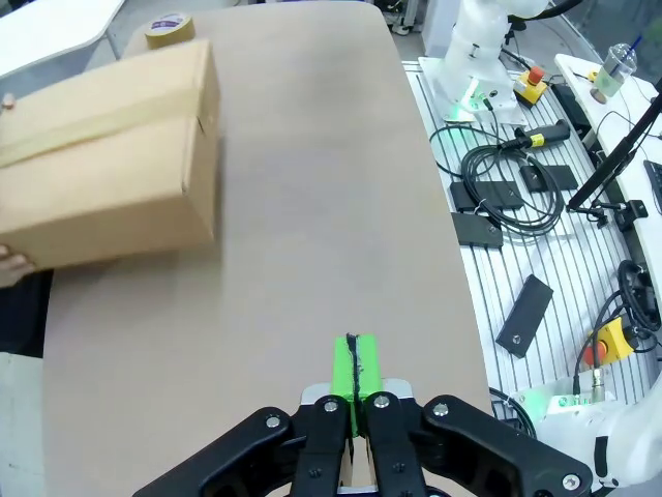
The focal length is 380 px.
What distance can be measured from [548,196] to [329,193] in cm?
52.2

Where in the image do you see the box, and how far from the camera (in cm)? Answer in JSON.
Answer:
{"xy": [104, 165], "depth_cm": 34.3}

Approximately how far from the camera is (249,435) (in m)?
0.10

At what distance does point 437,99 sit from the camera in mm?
814

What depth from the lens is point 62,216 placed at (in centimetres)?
31.9

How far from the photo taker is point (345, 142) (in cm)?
56.3

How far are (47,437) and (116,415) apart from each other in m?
0.13

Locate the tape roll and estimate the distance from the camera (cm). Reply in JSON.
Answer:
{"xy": [169, 27], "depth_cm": 65.1}

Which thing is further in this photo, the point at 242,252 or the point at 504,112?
the point at 504,112

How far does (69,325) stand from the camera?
0.42 meters

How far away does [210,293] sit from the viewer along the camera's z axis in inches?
17.88

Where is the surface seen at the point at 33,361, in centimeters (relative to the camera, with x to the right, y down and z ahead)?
(-126.5, 47.4, 120.4)

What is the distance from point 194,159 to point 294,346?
9.38 inches

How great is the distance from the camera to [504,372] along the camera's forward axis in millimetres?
562

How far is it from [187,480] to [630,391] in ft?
2.68

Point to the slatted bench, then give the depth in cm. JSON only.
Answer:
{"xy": [548, 238], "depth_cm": 67.6}

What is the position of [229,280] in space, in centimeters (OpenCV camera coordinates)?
(-12.5, 3.6, 46.3)

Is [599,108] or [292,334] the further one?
[599,108]

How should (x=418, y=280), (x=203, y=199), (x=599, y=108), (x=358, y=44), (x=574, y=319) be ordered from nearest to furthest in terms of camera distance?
(x=203, y=199), (x=418, y=280), (x=574, y=319), (x=358, y=44), (x=599, y=108)

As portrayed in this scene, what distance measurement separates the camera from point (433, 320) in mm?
451
